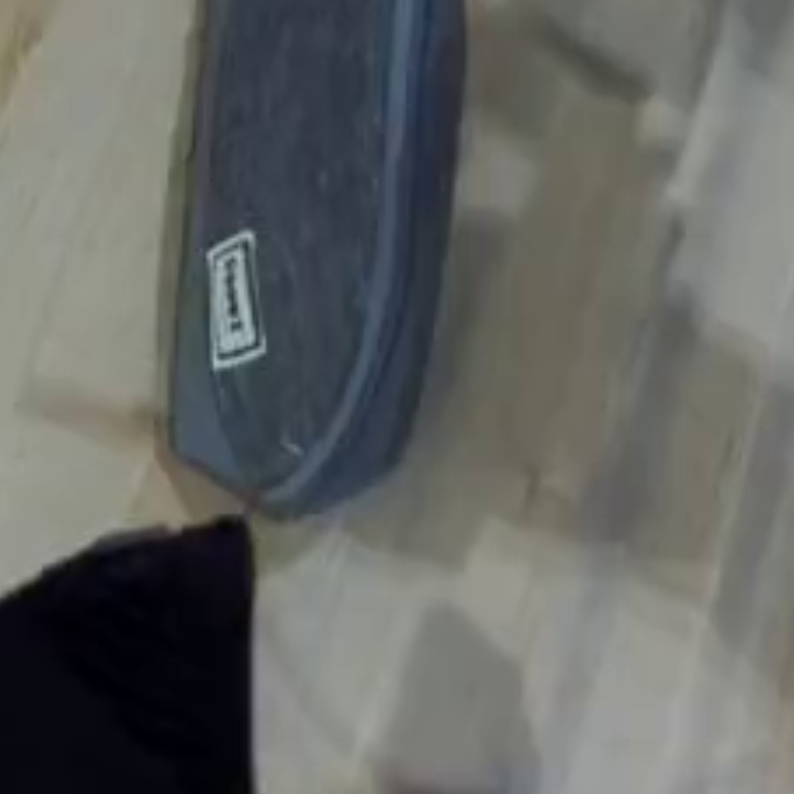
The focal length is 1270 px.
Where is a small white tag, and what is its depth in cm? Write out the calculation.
Location: (239, 337)
Endpoints: (233, 239), (238, 365)
Size in pixels = √((238 − 233)² + (365 − 239)²) = 126 px
True size ≈ 3.7 cm
Depth = focal length × true size ÷ size in pixels = 1270 × 3.7 ÷ 126 = 37.3 cm
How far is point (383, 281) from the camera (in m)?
0.332
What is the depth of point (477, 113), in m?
0.458
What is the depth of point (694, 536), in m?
0.433
